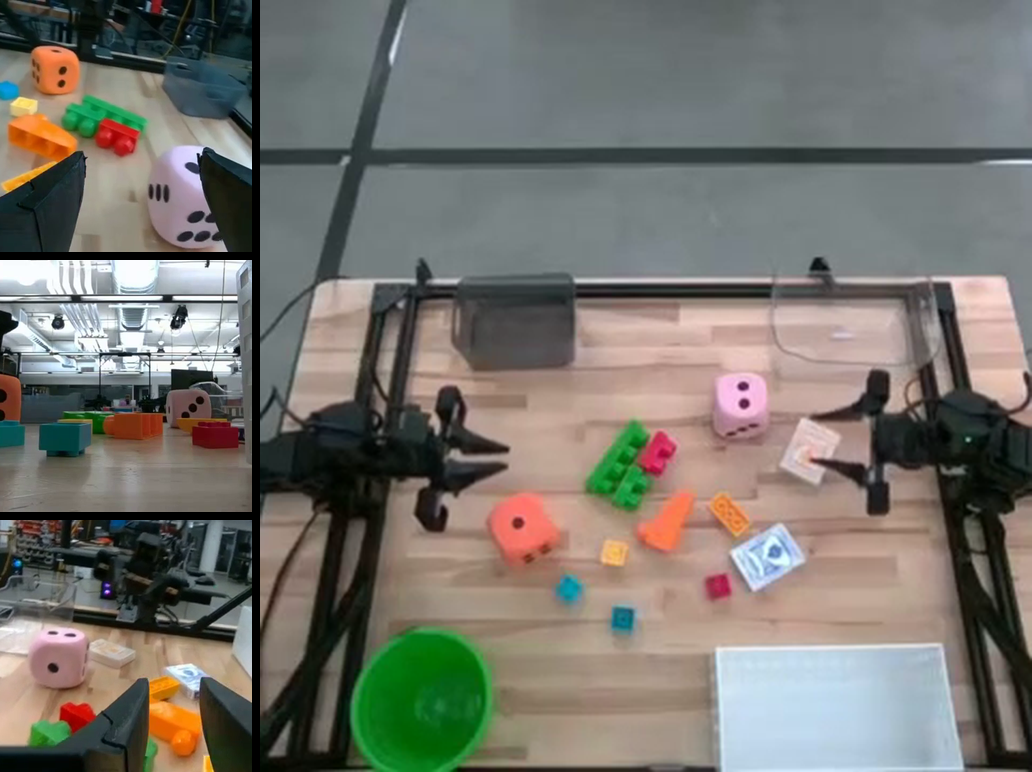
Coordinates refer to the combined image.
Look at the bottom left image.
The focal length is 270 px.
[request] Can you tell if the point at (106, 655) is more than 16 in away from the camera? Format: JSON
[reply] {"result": true}
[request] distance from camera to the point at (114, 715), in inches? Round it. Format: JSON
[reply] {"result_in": 3}
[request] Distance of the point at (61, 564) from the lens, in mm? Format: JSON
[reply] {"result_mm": 1284}
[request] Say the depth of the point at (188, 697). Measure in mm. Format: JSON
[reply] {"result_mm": 450}
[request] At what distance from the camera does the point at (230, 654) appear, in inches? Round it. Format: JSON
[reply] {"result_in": 26}
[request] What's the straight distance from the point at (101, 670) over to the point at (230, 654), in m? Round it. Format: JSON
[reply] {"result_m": 0.34}
